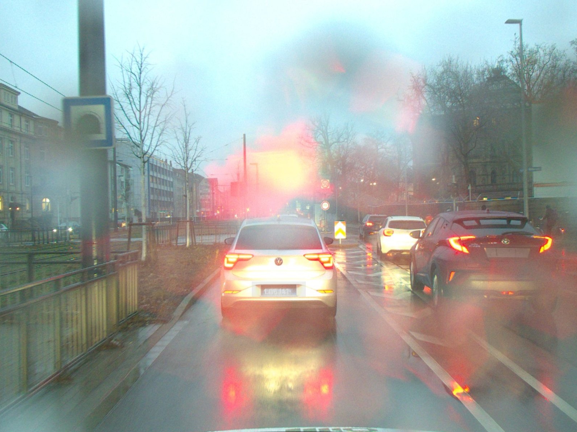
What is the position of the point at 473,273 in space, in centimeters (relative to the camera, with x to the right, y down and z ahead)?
(261, 78, 817)

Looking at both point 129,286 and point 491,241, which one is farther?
point 491,241

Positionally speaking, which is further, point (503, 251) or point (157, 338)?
point (503, 251)

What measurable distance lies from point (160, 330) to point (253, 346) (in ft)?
3.97

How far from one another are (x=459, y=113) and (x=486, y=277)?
49.0 metres

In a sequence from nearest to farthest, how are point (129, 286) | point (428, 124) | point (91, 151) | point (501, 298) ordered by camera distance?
point (91, 151)
point (129, 286)
point (501, 298)
point (428, 124)

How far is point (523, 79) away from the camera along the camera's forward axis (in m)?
22.2

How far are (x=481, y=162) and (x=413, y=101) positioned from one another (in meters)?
54.3

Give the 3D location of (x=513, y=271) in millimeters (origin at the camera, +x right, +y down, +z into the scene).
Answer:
(3130, 746, 8048)

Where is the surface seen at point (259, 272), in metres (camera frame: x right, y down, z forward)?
(-0.40, 0.72, 7.83)

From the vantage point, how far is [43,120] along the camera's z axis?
6.86 m

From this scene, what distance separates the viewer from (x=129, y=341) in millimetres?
7061

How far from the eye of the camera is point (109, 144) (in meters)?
7.03

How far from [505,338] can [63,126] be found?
249 inches

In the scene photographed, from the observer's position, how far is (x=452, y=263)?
27.2 ft

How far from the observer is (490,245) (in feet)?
26.7

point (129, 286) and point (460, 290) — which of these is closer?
point (129, 286)

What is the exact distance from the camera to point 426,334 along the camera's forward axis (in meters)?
7.33

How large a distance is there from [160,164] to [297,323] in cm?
265

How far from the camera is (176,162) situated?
7.19 metres

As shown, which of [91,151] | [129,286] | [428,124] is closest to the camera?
[91,151]

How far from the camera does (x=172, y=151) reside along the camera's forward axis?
7.17 m

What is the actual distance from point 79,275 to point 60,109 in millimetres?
9663
